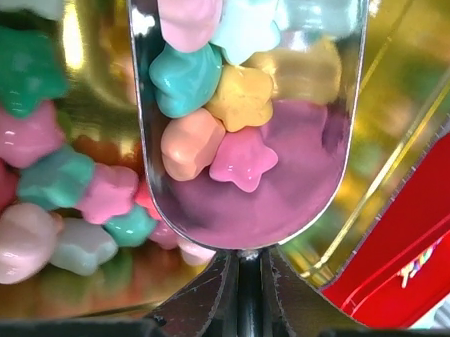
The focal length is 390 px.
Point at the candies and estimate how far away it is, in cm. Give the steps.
Position in the image: (231, 98)
Edges: (228, 131), (258, 68)
Size in pixels = sqrt((258 - 228)**2 + (131 - 68)**2) = 70 px
Physical size ~ 2.2 cm
Depth = focal length * physical size / size in pixels = 390 * 2.2 / 70 = 12.3 cm
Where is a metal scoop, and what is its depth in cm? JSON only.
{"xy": [253, 199], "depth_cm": 12.5}
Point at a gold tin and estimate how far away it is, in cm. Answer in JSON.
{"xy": [423, 70], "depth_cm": 17.7}
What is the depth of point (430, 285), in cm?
42.5
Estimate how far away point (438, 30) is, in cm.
17.2
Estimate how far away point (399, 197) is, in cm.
28.4
